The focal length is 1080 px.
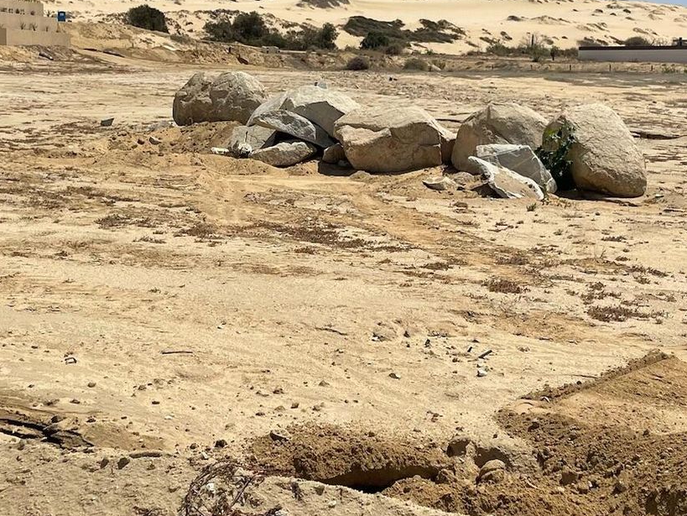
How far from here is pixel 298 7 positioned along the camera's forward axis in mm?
76702

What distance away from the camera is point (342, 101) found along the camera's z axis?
14.1 meters

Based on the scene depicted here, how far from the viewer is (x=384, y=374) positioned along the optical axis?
5.93 meters

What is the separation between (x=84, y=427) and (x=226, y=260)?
3.72 m

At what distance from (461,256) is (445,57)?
4136 centimetres

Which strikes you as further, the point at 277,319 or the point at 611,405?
the point at 277,319

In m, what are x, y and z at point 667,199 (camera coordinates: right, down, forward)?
(3.69, -0.68, 12.57)

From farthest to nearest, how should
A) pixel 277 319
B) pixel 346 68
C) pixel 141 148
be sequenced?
1. pixel 346 68
2. pixel 141 148
3. pixel 277 319

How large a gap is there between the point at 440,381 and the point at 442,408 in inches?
15.5

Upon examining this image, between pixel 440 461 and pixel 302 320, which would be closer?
pixel 440 461

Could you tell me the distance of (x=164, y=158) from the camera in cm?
1389

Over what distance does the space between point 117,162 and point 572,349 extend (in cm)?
857

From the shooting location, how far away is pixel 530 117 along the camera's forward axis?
1330cm

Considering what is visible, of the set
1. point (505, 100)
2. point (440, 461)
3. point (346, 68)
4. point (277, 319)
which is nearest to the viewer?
point (440, 461)

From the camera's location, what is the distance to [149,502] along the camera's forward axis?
416cm

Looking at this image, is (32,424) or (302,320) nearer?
(32,424)

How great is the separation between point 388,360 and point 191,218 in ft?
14.8

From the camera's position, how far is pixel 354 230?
33.2ft

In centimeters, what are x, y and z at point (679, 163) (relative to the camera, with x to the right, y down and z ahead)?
(476, -136, 1560)

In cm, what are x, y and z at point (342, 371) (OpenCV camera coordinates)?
(-1, 62, 596)

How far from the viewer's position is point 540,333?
22.6ft

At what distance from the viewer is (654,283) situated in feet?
27.5

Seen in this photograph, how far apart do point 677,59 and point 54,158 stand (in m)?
41.8
